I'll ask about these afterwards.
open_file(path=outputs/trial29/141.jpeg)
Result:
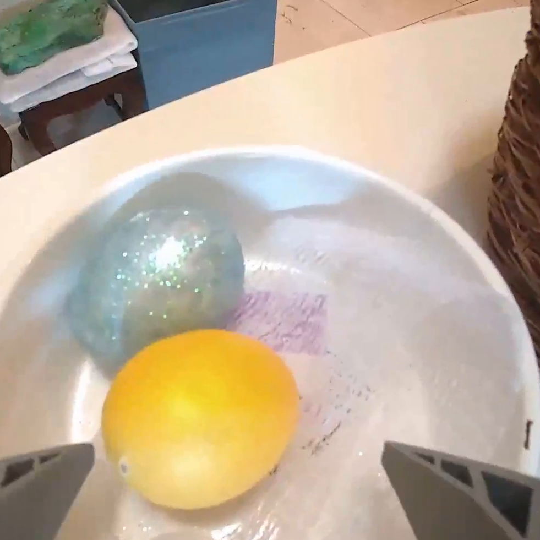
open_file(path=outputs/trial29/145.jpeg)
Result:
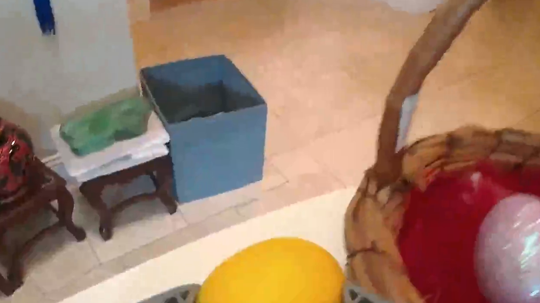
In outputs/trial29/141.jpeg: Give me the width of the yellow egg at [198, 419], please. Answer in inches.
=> ~1.8 in
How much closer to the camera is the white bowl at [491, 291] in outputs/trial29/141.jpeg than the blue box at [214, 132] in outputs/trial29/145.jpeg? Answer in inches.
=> 45.1 in
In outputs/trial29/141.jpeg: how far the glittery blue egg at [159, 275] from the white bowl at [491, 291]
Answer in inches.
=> ~3.4 in
